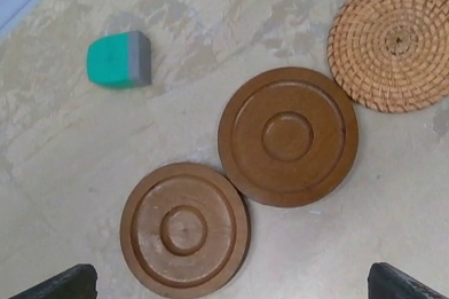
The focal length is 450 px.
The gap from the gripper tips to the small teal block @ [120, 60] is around eleven inches.
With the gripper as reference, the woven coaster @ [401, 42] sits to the right.
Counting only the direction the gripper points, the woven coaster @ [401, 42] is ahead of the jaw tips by nine inches.
